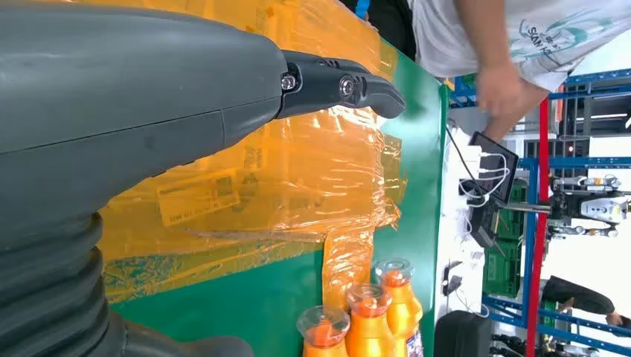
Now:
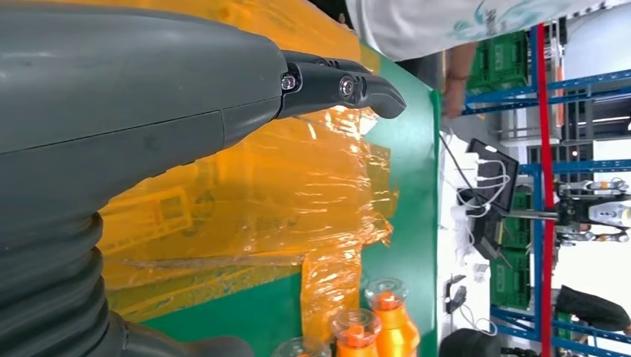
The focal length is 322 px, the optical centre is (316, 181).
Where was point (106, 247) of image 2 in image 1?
[174, 218]
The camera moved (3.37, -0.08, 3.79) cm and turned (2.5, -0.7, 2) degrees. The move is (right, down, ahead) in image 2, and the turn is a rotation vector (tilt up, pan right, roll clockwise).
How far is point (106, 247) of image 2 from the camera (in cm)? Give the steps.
Same point in image 1: (174, 218)
Lens distortion: small
With the camera's turn undone = (174, 218) rotated by (-2.5, 0.7, -2) degrees = (179, 237)
Disparity in x = 179 − 106 = 73 px
Pixels from centre = 179 − 316 = -137 px
Depth = (focal length × move right − pixels from centre × move ahead) ÷ disparity = (322 × 3.37 − (-137) × 3.79) ÷ 73 = (1085.14 − (-519.23)) ÷ 73 = 1604.37 ÷ 73 = 22.0 cm
